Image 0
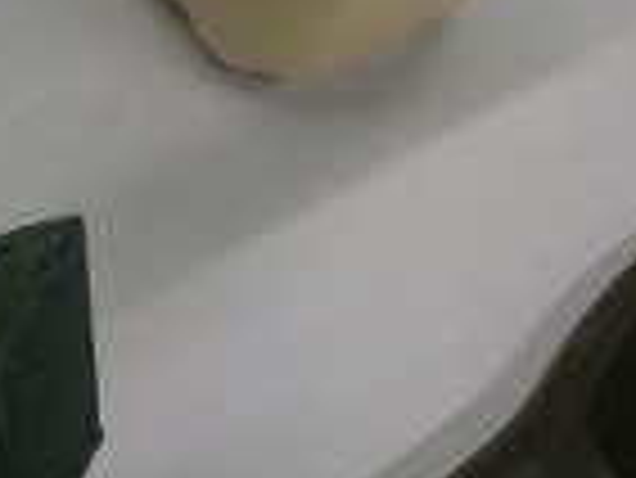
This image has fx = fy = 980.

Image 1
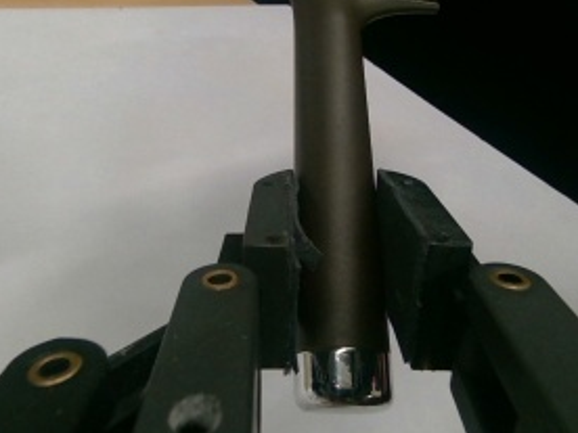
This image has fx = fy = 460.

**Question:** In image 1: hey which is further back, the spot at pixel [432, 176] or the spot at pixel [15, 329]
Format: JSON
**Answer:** {"estimate": "spot at pixel [432, 176]"}

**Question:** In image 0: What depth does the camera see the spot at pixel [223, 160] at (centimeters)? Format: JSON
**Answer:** {"estimate_cm": 21.2}

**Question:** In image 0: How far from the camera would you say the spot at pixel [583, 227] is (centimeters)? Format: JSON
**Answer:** {"estimate_cm": 23.9}

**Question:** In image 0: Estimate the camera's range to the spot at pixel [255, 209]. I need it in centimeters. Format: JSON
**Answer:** {"estimate_cm": 21.0}

